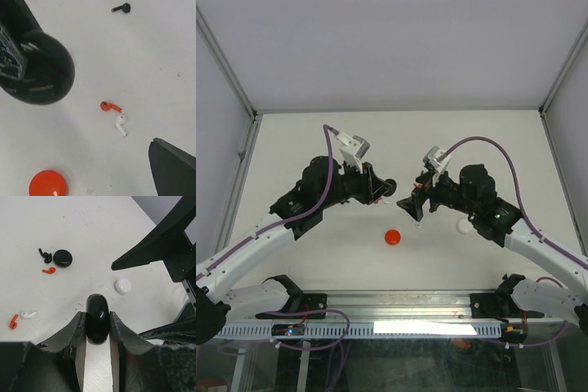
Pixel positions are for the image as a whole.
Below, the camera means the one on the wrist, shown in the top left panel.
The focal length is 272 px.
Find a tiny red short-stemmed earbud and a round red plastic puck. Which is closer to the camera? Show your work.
Tiny red short-stemmed earbud: at (110, 107), depth ≈ 39.3 cm
Round red plastic puck: at (49, 189), depth ≈ 34.0 cm
Compare the depths: 34.0 < 39.3
Closer: round red plastic puck
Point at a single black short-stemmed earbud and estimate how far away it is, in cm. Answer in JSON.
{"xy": [122, 9], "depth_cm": 47.4}
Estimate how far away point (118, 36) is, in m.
0.452
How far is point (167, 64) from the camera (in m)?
0.418
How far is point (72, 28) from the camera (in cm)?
47.1
